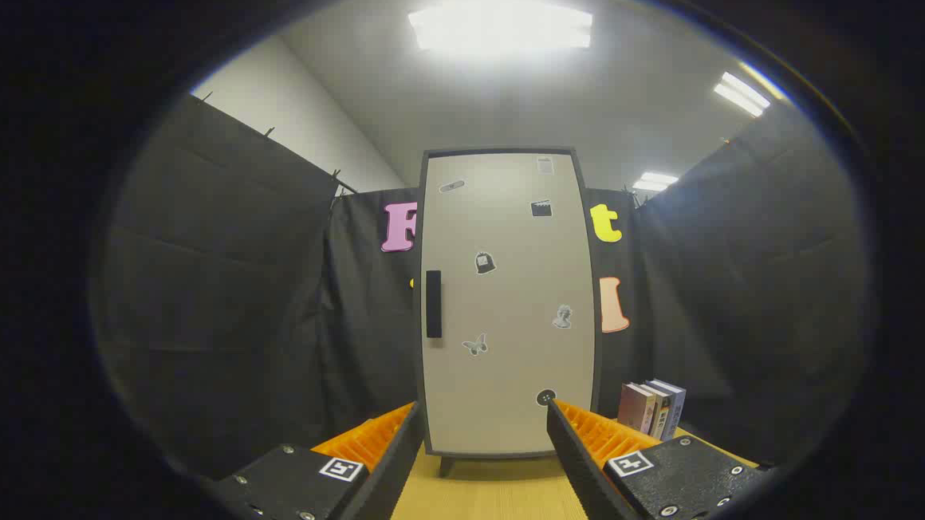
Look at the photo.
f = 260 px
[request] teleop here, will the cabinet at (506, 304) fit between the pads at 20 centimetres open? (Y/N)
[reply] N
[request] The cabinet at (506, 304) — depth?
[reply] 48.5 centimetres
